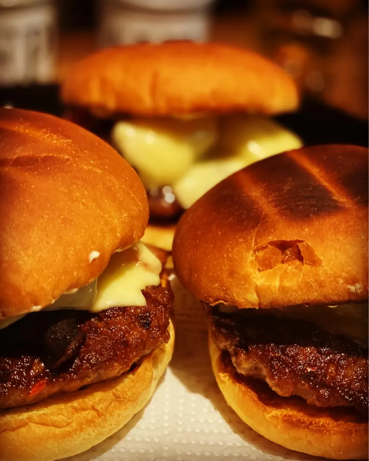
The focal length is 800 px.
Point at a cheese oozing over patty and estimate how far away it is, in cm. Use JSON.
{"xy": [197, 149], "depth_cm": 35.5}
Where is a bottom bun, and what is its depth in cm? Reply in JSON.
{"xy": [160, 236], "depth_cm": 34.2}
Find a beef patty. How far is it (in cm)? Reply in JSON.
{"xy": [294, 358], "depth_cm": 25.5}
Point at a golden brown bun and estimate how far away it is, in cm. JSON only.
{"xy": [179, 80], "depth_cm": 34.4}
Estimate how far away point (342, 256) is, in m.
0.246
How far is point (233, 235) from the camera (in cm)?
25.8
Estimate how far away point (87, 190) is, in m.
0.253
